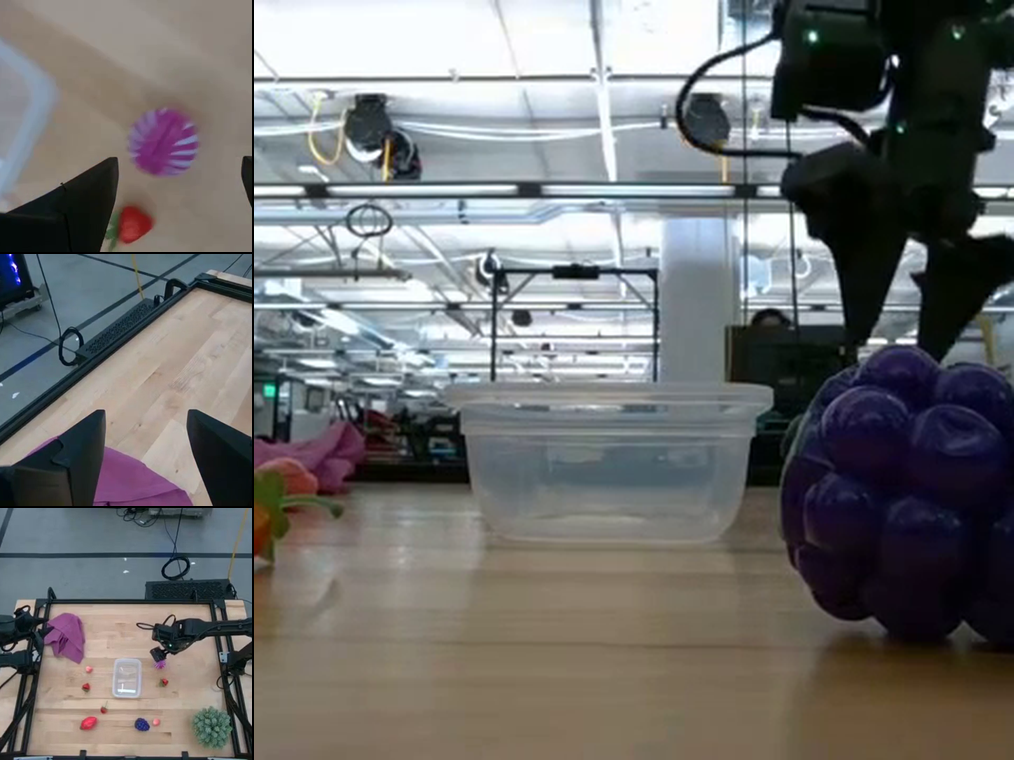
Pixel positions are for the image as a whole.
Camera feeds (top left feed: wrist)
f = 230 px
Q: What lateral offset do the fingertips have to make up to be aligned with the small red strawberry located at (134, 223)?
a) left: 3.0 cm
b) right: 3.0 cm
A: a) left: 3.0 cm
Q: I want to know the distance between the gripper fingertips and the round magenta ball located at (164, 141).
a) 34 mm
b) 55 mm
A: b) 55 mm
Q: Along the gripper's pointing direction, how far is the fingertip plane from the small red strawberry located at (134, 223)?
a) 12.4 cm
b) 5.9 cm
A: b) 5.9 cm
